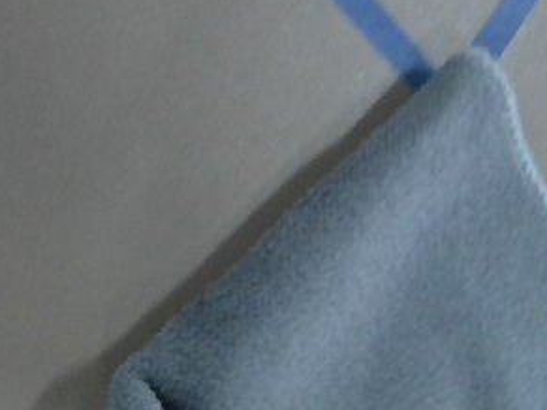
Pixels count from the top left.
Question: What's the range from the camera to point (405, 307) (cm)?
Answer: Around 24.4 cm.

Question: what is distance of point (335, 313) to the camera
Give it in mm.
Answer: Around 232 mm.

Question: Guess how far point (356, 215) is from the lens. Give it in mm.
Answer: Around 237 mm.

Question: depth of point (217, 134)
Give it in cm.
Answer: Around 22.8 cm.

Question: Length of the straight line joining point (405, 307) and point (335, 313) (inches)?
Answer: Around 0.9 in.

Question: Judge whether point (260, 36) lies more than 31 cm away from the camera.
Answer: No.

